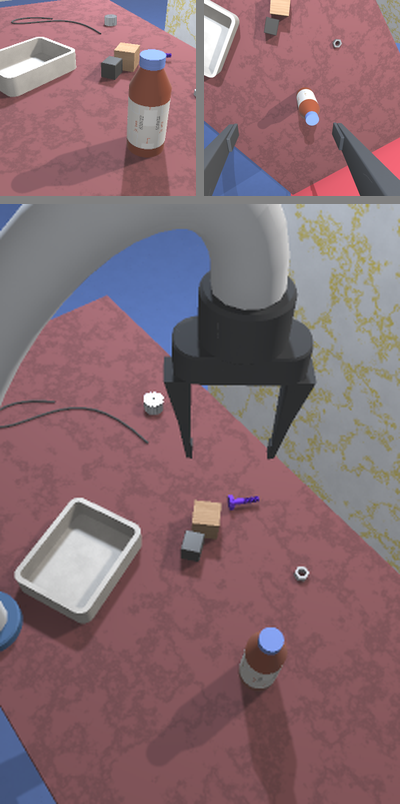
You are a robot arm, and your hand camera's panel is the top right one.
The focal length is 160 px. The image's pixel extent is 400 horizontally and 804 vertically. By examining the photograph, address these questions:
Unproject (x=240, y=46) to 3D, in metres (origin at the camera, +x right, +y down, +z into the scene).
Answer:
(-0.161, -0.133, 0.412)

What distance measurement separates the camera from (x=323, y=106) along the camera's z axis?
51.3cm

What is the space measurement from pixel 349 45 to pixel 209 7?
36.0cm

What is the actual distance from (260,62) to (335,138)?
363 millimetres

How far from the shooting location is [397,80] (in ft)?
1.652

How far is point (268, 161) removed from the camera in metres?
0.586

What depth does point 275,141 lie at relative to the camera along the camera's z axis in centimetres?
55.2

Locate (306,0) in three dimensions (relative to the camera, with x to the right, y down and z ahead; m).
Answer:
(0.010, -0.231, 0.388)

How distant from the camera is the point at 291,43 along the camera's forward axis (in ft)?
1.391

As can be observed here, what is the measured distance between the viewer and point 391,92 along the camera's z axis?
0.518 meters

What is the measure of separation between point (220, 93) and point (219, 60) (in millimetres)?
114

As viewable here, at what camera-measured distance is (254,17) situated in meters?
0.388

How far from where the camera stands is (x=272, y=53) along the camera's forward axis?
0.429m

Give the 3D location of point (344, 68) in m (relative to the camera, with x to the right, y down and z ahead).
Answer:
(0.120, -0.085, 0.469)

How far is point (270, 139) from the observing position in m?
0.545

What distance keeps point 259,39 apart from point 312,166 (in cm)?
48.3
